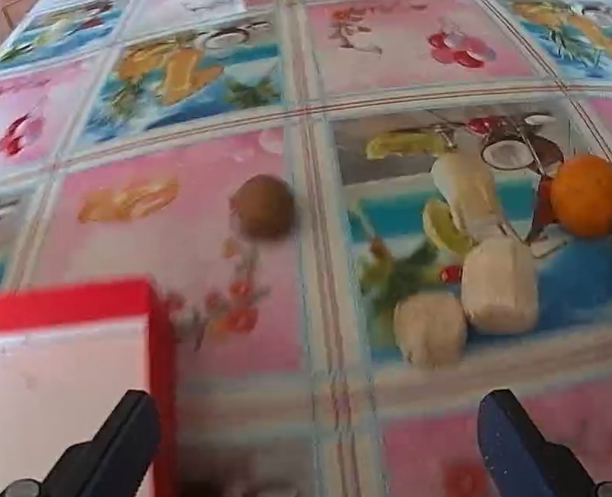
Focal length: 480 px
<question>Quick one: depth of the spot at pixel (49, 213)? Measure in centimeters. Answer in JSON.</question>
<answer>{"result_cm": 22.0}</answer>
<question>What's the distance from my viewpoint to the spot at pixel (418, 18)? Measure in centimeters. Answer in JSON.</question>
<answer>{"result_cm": 28.9}</answer>
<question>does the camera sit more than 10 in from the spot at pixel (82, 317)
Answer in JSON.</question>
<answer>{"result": false}</answer>
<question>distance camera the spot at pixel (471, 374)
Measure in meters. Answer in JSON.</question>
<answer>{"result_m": 0.143}</answer>
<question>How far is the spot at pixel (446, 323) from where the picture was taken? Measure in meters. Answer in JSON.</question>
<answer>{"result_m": 0.141}</answer>
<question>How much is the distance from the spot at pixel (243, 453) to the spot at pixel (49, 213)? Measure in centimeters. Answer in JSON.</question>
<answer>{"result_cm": 16.3}</answer>
